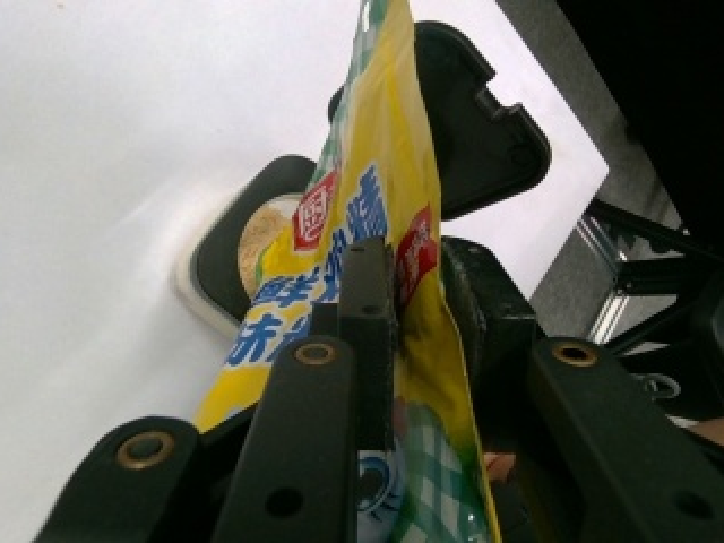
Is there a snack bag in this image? Yep
